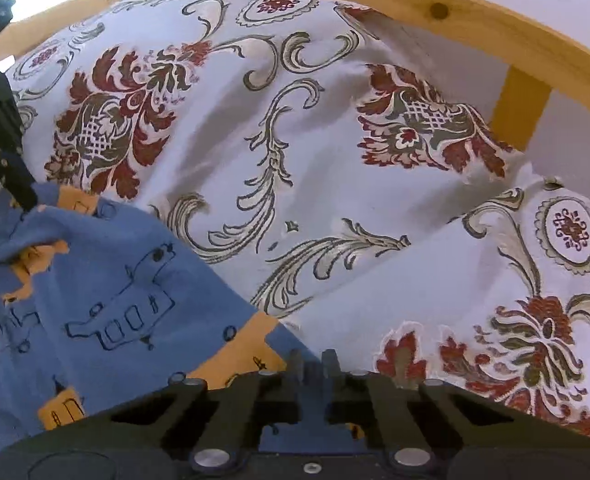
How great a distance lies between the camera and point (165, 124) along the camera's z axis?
0.823 ft

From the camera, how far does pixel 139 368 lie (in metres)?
0.163

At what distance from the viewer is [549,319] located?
15.8 centimetres

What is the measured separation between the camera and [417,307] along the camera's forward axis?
0.562 ft

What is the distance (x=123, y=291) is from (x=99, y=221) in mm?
57

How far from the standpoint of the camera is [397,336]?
0.163 m

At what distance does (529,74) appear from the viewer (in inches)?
9.45

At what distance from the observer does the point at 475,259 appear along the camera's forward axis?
18.6 cm

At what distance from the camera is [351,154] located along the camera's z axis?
26.0 cm

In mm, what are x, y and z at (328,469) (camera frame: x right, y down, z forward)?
(5, 39, 49)

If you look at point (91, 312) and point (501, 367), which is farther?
point (91, 312)

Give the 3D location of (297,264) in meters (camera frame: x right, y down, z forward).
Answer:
(0.002, 0.016, 0.220)

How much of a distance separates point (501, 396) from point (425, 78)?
29.1 centimetres

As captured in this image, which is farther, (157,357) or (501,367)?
(157,357)

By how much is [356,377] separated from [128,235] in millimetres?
178

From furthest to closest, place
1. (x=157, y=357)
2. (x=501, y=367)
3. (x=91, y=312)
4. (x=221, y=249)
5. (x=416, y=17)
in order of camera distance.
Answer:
(x=416, y=17) → (x=221, y=249) → (x=91, y=312) → (x=157, y=357) → (x=501, y=367)

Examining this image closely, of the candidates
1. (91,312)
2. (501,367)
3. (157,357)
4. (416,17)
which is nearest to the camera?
(501,367)

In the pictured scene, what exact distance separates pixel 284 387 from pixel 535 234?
0.696ft

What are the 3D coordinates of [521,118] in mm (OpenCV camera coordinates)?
(220, -128, 269)

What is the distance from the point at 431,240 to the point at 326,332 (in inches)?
3.35

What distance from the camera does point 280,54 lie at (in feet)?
0.858

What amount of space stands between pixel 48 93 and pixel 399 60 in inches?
13.89
